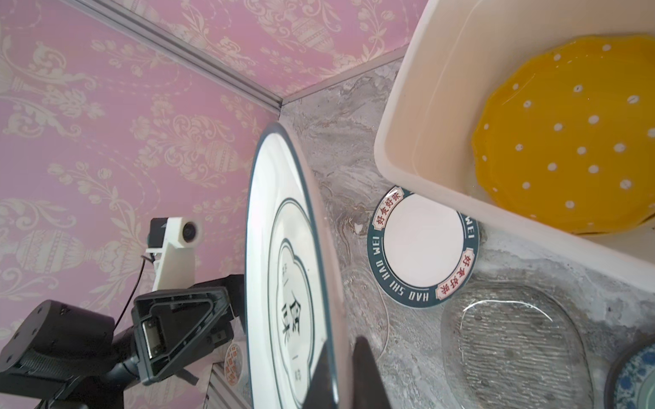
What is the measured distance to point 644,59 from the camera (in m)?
0.252

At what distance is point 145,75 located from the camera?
69.0 centimetres

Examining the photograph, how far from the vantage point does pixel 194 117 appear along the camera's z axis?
766 millimetres

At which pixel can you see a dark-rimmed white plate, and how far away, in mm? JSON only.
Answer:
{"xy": [287, 286], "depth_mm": 158}

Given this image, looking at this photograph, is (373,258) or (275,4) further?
(275,4)

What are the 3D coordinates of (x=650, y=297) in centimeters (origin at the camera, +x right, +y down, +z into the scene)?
(29.6, 8.0, 25.0)

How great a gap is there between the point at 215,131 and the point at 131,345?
1.989 feet

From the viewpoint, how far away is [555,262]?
1.004ft

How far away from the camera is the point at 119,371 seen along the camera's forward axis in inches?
11.96

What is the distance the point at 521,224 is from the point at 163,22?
80.1 centimetres

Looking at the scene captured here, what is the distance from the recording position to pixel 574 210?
0.915ft

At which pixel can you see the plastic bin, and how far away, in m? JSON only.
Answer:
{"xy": [415, 57], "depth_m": 0.282}

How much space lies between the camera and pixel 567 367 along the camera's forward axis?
0.929 feet

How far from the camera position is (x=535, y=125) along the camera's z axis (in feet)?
1.035

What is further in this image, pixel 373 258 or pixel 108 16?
pixel 108 16

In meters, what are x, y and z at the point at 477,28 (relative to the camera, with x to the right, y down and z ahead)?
(0.168, -0.184, 0.304)

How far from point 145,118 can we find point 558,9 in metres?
0.789

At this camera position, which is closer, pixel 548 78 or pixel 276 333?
pixel 276 333

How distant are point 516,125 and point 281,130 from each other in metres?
0.325
